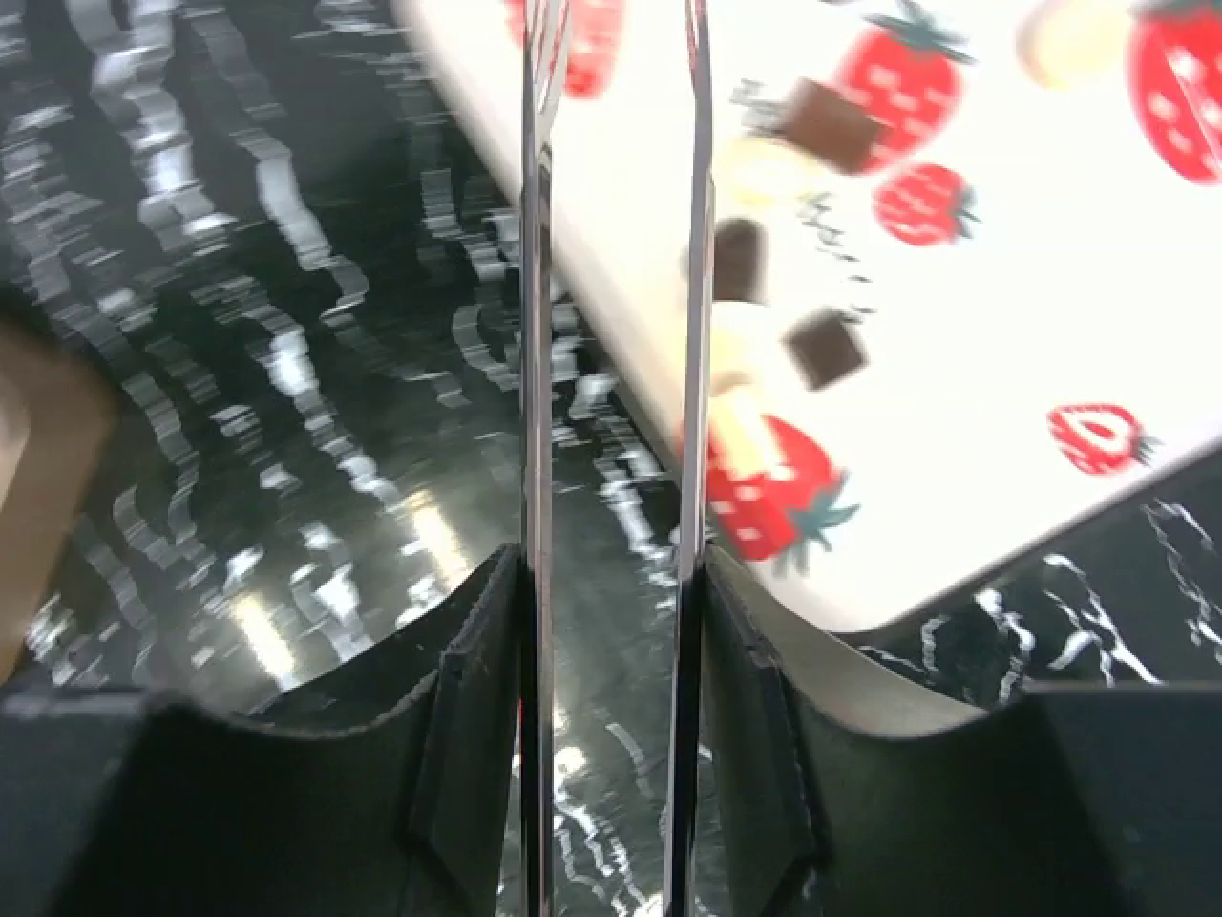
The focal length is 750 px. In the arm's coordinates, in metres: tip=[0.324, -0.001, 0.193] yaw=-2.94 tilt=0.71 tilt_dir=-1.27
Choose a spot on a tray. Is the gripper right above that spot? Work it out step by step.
Tray: pixel (993, 384)
Spot straight below the gripper: (649, 440)
Offset right in the picture ~ 0.145 m
Offset up in the picture ~ 0.024 m
Picture right, in the arm's axes = (cos(yaw), sin(yaw)) = (cos(-2.94), sin(-2.94)) = (-0.980, -0.200)
Picture up, in the arm's axes = (-sin(yaw), cos(yaw)) = (0.200, -0.980)
Move = offset right * picture right + offset up * picture up = 0.145 * (-0.980, -0.200) + 0.024 * (0.200, -0.980) = (-0.137, -0.053) m
Target = tip + move = (0.324, -0.001) + (-0.137, -0.053) = (0.187, -0.054) m
Distance to move = sqrt((-0.137)**2 + (-0.053)**2) = 0.147 m
Lined up (within 0.02 m)? 0.147 >= 0.02, so no
